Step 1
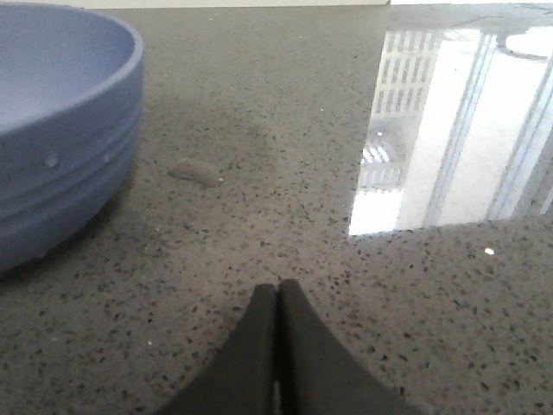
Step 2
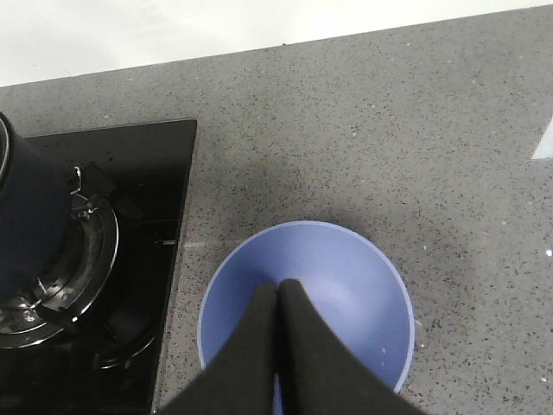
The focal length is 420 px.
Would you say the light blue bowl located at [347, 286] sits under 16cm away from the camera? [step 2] no
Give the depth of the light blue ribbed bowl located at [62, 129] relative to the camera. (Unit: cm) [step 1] Roughly 12.8cm from the viewpoint.
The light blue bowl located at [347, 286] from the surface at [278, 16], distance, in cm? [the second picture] approx 34.1cm
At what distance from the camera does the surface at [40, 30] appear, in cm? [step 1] It's 22.4cm away.
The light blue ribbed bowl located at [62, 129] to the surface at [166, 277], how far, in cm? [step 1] Estimated: 6.8cm.
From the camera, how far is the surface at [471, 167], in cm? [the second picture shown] It's roughly 40.2cm from the lens.
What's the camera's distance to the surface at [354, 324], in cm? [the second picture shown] 34.0cm or so.
